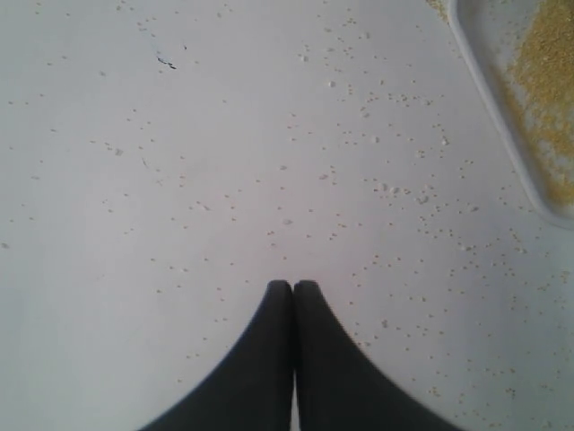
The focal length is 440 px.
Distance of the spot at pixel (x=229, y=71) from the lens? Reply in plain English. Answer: Somewhere near 30.8cm.
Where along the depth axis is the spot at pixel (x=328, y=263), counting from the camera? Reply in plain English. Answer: It's roughly 30.2cm from the lens.
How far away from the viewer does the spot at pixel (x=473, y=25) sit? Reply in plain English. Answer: The depth is 32.1cm.
